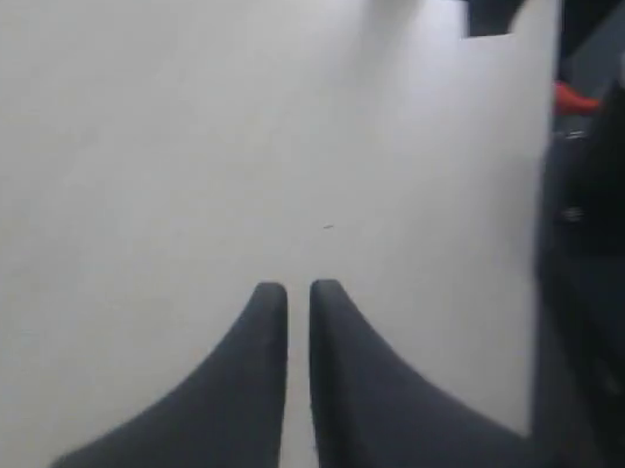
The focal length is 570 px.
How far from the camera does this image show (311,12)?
1.933 ft

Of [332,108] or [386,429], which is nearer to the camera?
[386,429]

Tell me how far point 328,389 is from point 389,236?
34.3 cm

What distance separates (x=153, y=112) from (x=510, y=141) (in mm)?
307

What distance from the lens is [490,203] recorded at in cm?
43.6

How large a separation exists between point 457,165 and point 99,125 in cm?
30.6

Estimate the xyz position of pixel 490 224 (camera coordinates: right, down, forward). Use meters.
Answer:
(0.130, -0.008, 0.425)

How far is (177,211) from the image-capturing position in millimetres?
431

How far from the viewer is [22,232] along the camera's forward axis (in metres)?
0.42

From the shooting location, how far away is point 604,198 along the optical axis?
423mm

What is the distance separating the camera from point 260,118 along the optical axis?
1.617 ft

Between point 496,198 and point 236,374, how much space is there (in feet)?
1.29

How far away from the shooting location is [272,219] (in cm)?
42.6

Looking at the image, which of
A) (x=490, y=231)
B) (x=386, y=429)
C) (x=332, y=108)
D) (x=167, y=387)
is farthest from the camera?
(x=332, y=108)

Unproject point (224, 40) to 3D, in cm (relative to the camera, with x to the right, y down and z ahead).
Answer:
(-8.9, -19.4, 56.2)

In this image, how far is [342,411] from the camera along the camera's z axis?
0.228ft

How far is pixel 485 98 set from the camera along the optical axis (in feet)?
1.66

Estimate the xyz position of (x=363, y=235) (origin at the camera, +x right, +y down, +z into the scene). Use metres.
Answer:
(0.037, 0.001, 0.418)

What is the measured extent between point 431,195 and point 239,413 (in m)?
0.39

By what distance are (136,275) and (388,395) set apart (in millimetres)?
349

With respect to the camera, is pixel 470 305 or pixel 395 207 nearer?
pixel 470 305

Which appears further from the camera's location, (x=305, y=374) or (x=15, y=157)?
(x=15, y=157)

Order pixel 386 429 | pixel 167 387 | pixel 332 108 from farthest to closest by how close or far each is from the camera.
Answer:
pixel 332 108 > pixel 167 387 > pixel 386 429
